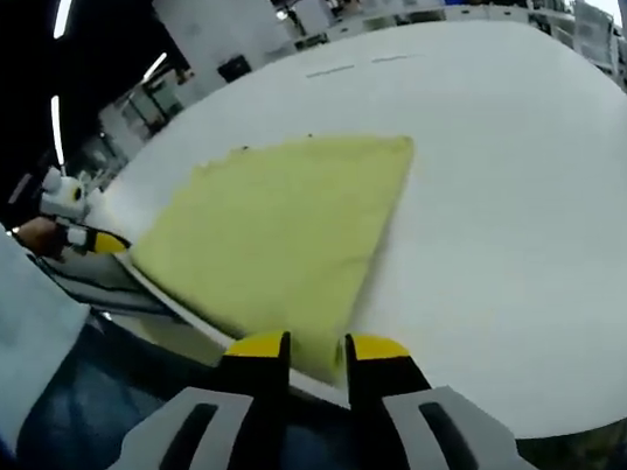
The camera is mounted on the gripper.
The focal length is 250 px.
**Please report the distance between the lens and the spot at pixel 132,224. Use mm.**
~424 millimeters

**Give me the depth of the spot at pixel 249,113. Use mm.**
~523 millimeters

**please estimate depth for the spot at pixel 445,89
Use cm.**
~25.3 centimeters

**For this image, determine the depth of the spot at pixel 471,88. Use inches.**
~9.2 inches

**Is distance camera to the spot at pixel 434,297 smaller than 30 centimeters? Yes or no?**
Yes

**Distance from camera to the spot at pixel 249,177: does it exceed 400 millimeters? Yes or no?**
No

